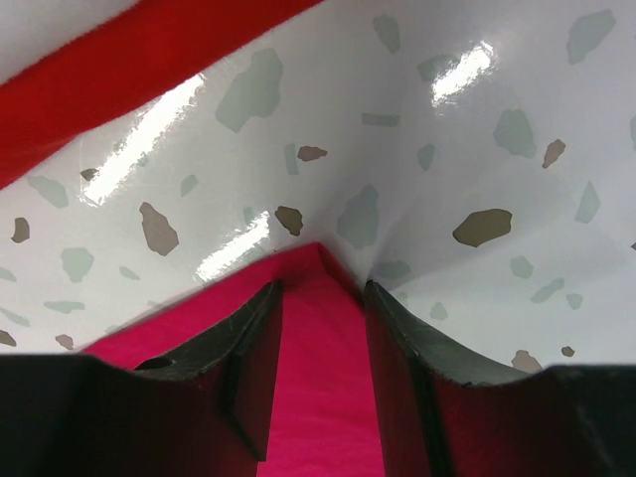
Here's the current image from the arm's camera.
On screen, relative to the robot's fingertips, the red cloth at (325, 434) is lower.
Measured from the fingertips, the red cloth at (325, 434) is 0.106 m away.
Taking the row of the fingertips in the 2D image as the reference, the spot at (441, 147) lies above it.
